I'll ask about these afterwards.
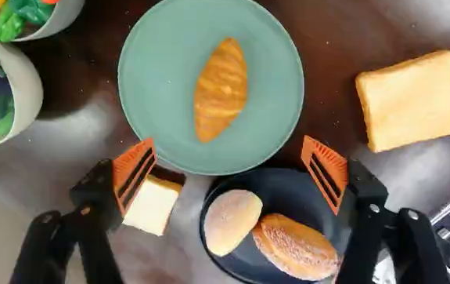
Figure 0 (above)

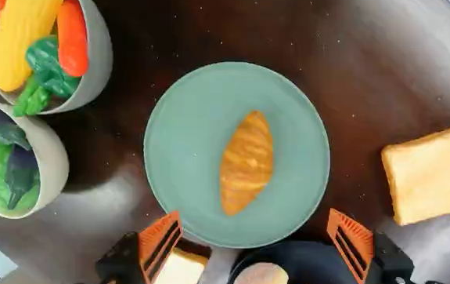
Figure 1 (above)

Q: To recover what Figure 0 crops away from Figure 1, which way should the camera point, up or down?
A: Up.
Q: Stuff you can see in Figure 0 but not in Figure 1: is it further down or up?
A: Down.
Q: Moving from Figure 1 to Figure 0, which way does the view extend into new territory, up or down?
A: Down.
